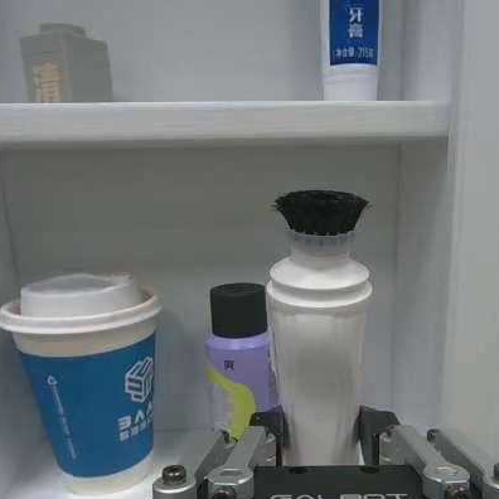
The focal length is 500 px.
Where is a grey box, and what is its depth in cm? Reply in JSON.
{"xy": [67, 62], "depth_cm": 26.1}
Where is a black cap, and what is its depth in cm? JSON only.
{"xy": [238, 310], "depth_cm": 29.5}
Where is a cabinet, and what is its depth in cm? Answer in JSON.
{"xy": [168, 121], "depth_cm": 23.9}
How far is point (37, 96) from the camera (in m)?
0.26
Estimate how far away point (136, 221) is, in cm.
33.9
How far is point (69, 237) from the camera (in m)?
0.34
